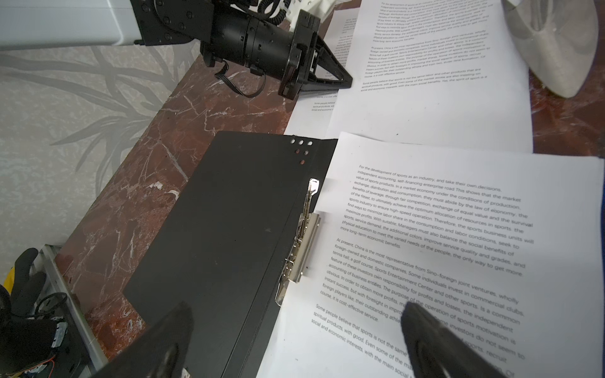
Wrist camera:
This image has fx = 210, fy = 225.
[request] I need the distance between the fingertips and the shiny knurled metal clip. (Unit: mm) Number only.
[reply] 154
